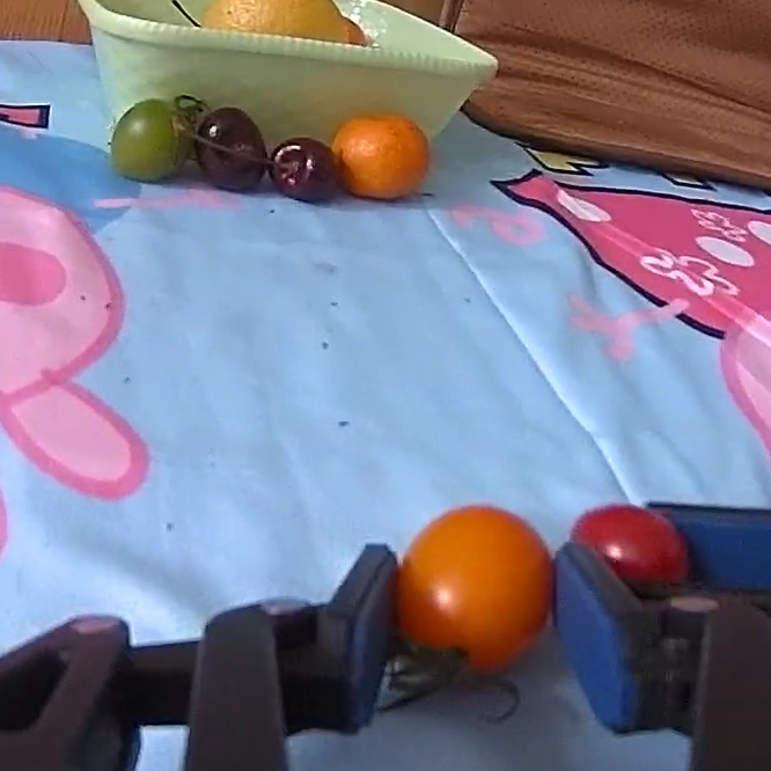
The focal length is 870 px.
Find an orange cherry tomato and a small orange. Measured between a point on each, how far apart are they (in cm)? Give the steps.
Orange cherry tomato: pixel (475, 586), depth ≈ 14.4 cm
Small orange: pixel (382, 155), depth ≈ 31.5 cm
Offset in the image plane ≈ 12.2 cm
Depth offset = 31.5 − 14.4 = 17.1 cm
Distance = √(offset in the image plane² + depth offset²) = √(12.2² + 17.1²) = 21.0 cm
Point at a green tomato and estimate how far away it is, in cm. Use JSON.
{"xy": [147, 140], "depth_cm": 27.8}
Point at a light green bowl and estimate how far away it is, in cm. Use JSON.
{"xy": [284, 68], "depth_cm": 29.9}
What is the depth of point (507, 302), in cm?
28.8
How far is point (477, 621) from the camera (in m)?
0.14
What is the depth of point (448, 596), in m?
0.14
